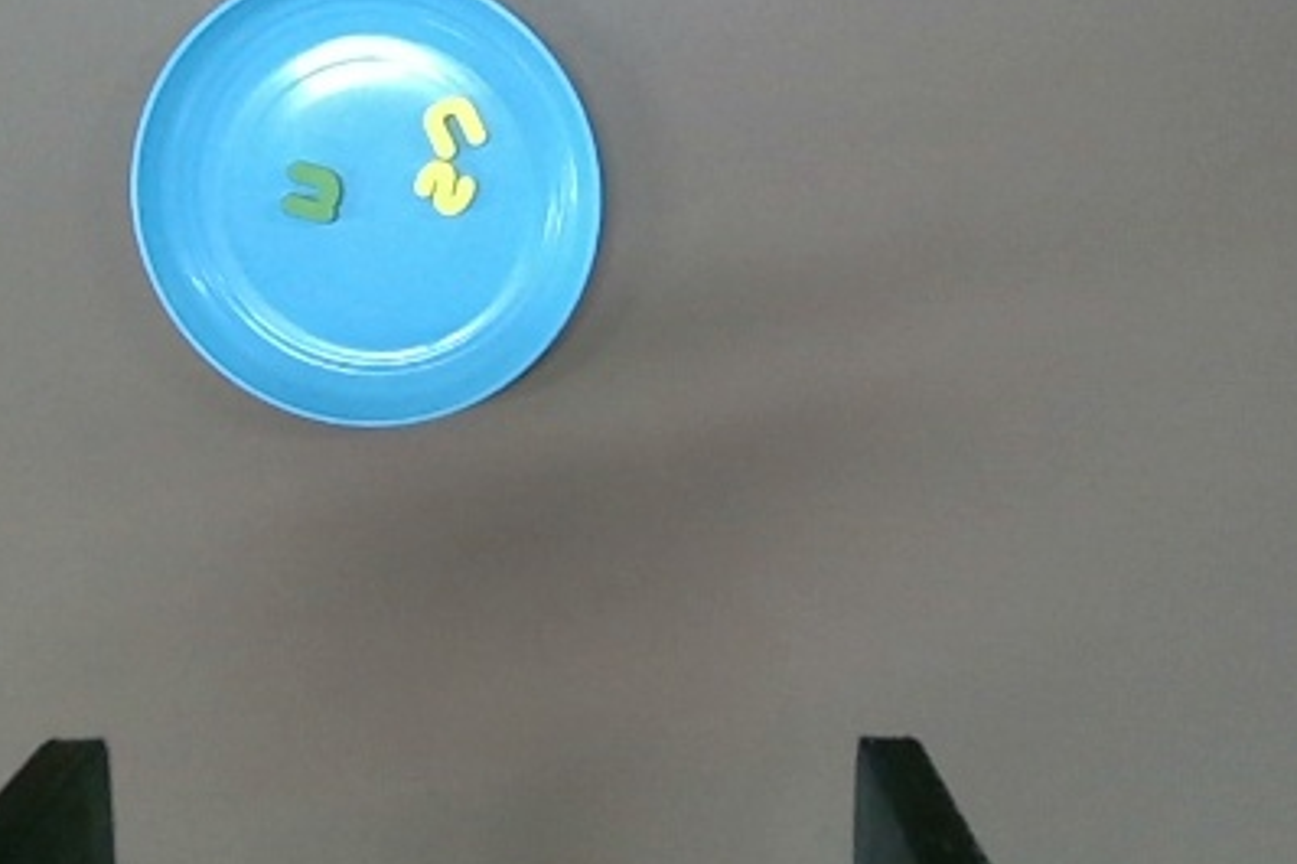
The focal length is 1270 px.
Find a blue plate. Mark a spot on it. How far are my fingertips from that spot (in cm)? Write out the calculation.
Where the fingertips would meet: pixel (488, 765), depth ≈ 16.4 cm
Blue plate: pixel (216, 308), depth ≈ 54.7 cm
Forward = object depth − fingertip depth = 54.7 − 16.4 = 38.3 cm
Right of the fingertips ≈ -14.2 cm
Down from the fingertips ≈ -5.4 cm
Distance = √(forward² + right² + down²) = √(38.3² + (-14.2)² + (-5.4)²) = 41.2 cm
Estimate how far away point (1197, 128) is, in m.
0.556
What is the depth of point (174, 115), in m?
0.531
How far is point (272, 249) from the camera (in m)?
0.549
